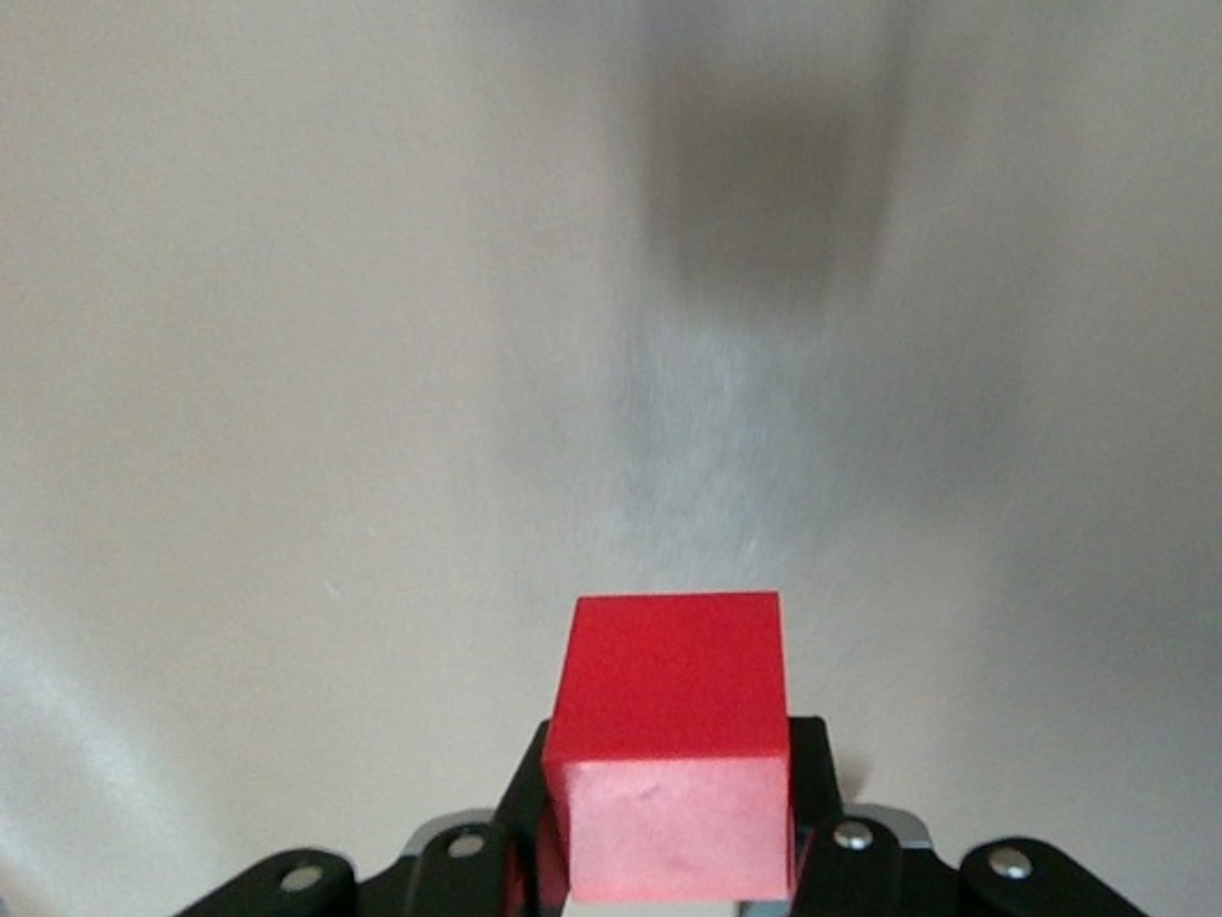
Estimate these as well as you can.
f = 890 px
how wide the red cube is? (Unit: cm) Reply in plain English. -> Something like 3.5 centimetres.
